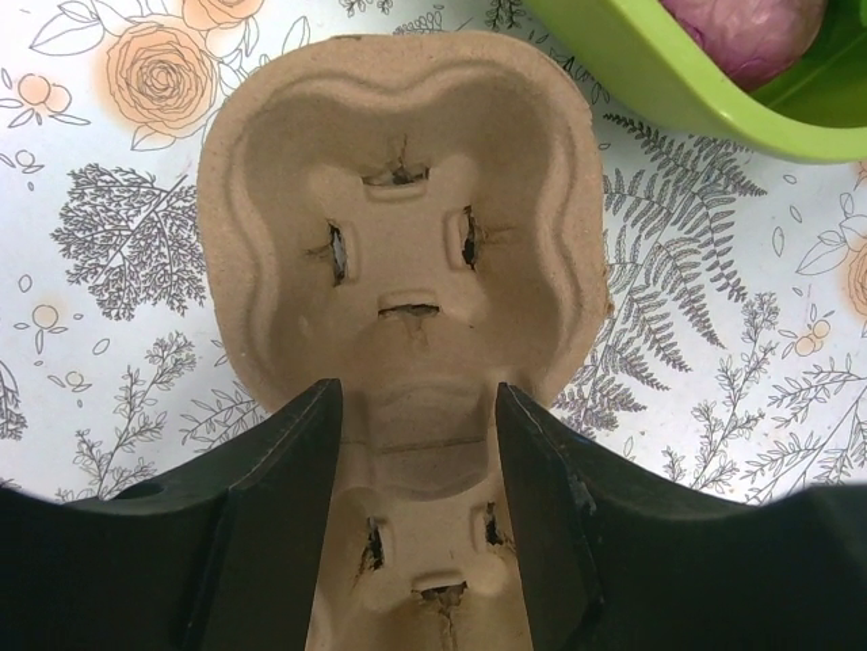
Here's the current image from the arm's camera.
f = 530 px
> Align with the green tray near (802, 101): left or right?
right
> Is the fingertip distance to the brown moulded-cardboard two-cup carrier near (401, 186) shorter than 5 cm?
no
> I need the approach-axis distance from the fingertips to the green tray near (802, 101).
10.3 cm
